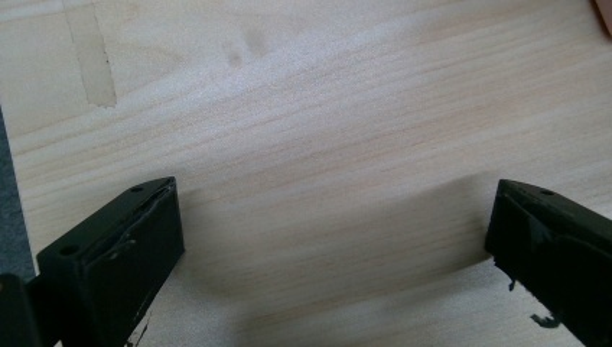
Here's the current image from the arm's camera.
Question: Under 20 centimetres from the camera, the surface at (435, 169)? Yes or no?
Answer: Yes.

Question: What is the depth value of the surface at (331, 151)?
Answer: Around 9.9 centimetres.

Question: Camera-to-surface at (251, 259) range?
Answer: Around 9.7 centimetres.

